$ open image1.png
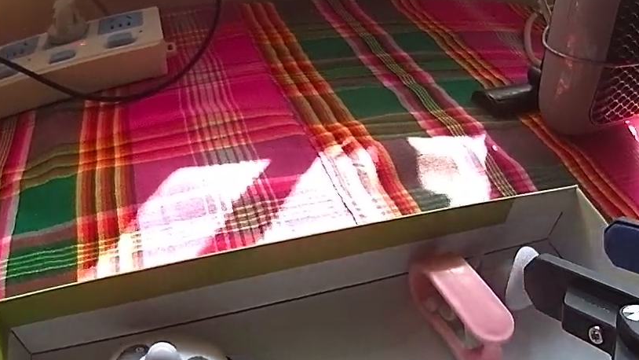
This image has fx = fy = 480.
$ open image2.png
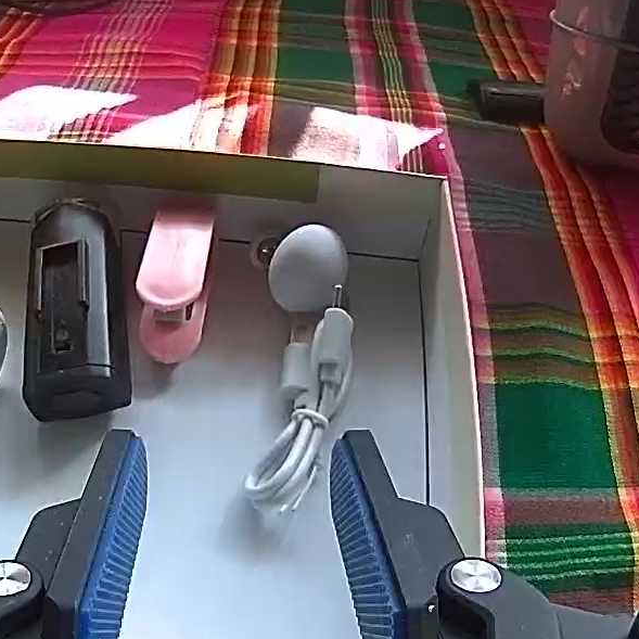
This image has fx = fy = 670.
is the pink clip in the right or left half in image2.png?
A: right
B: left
B
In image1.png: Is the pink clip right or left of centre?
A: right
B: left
A
